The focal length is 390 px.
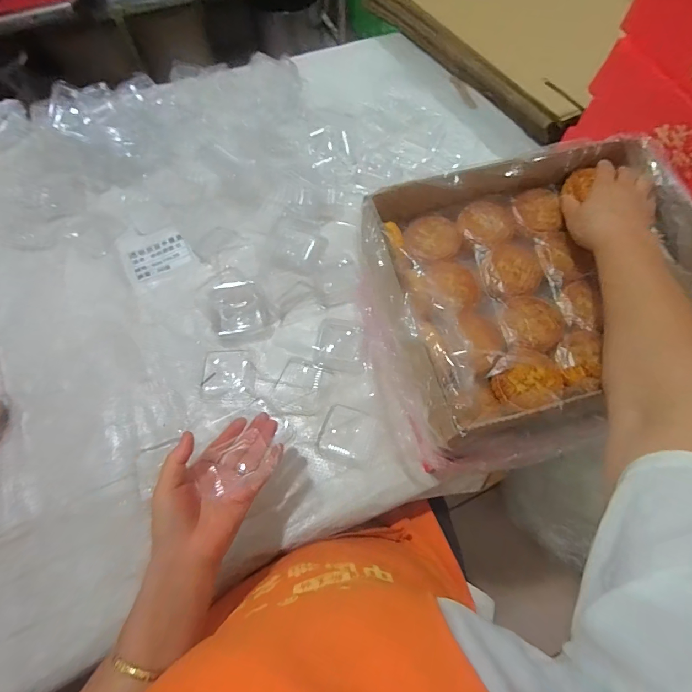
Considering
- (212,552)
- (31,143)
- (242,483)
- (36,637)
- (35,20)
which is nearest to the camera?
(212,552)

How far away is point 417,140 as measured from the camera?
74.4 centimetres

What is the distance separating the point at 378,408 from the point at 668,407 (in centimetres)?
33.4

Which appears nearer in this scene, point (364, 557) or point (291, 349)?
point (364, 557)

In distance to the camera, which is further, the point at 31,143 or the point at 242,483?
the point at 31,143

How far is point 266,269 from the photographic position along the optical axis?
636 millimetres

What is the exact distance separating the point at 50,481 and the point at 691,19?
0.977 metres

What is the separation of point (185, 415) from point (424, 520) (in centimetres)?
37.2

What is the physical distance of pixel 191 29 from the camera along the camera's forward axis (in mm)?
1497

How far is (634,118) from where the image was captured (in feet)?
1.736

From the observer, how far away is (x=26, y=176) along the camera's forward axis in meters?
0.734

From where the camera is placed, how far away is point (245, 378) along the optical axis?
0.571m

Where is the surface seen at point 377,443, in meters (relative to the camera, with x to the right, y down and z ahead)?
(0.045, 0.134, 0.534)

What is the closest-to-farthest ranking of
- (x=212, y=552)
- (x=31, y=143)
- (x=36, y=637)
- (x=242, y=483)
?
(x=212, y=552) < (x=242, y=483) < (x=36, y=637) < (x=31, y=143)

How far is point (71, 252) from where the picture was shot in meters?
0.664

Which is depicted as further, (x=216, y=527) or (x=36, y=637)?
(x=36, y=637)

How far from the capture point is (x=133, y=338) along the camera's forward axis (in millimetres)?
597

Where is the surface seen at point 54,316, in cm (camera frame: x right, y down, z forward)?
(-45.6, -4.7, 62.3)

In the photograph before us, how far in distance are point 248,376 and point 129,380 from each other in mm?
172

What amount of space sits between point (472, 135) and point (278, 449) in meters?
0.681

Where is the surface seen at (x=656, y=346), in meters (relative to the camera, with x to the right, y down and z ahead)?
(0.251, 0.000, 0.303)

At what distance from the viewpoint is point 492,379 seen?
0.428 metres

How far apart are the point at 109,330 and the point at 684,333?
2.294 feet
